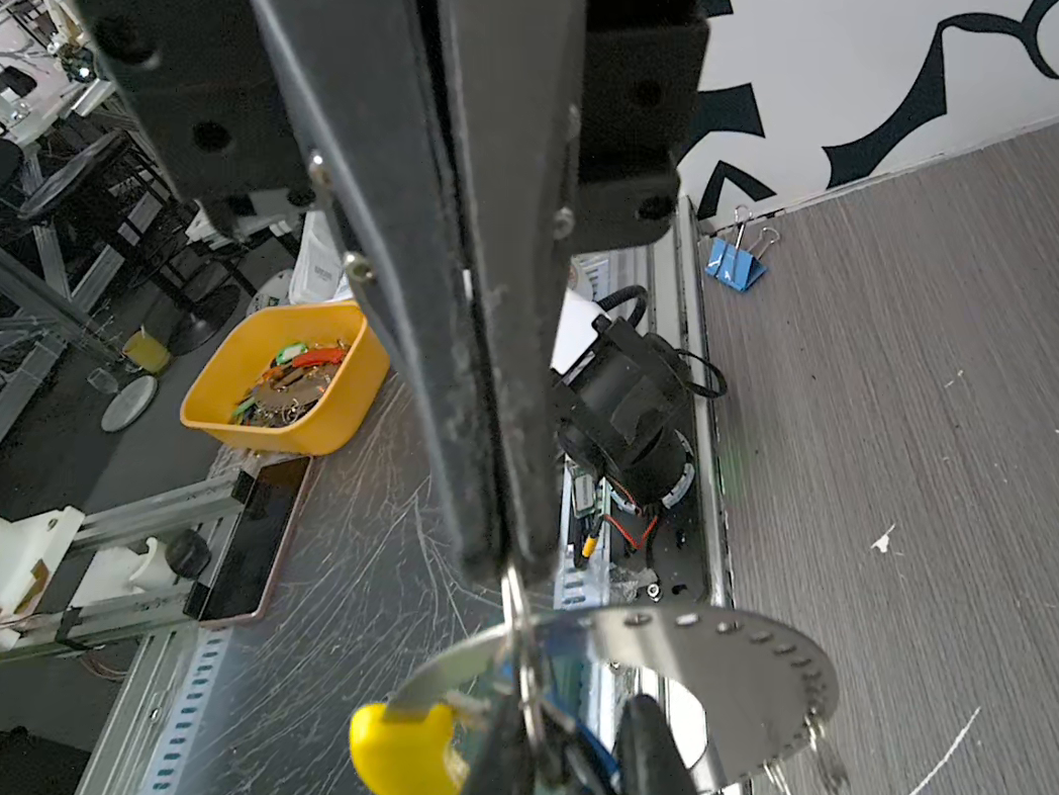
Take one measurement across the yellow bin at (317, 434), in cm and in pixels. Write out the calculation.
Actual span ≈ 17.1 cm
Edges: (254, 449), (326, 303)
Span in the image = √((326 − 254)² + (449 − 303)²) = 163 px
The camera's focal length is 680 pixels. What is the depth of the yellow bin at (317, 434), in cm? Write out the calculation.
Distance = focal length × actual span ÷ span in the image = 680 × 17.1 ÷ 163 = 71.3 cm
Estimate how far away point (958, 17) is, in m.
0.592
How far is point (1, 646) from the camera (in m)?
0.712
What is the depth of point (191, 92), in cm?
10.7
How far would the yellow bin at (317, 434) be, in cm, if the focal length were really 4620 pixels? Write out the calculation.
Distance = focal length × actual span ÷ span in the image = 4620 × 17.1 ÷ 163 = 484.7 cm
